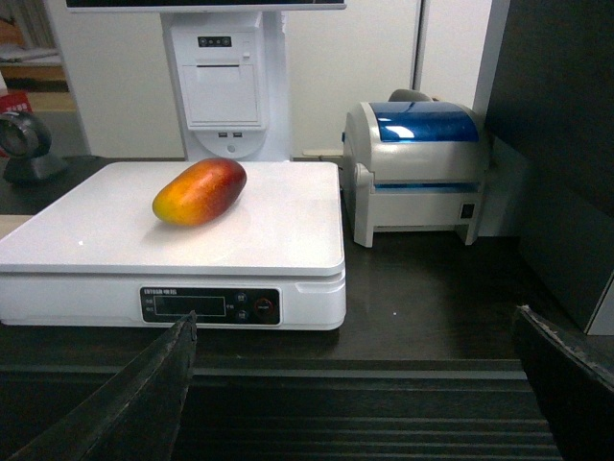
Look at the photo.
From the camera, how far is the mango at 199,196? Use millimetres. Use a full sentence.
The range from the camera to the mango at 199,196 is 390 millimetres.
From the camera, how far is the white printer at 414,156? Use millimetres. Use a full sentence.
The range from the camera to the white printer at 414,156 is 480 millimetres.
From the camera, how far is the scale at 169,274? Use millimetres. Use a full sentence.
The range from the camera to the scale at 169,274 is 356 millimetres.
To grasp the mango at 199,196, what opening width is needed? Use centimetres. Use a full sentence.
The mango at 199,196 is roughly 5.8 centimetres across.
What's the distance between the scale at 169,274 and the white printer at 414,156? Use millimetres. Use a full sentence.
The vector from the scale at 169,274 to the white printer at 414,156 has a length of 318 millimetres.
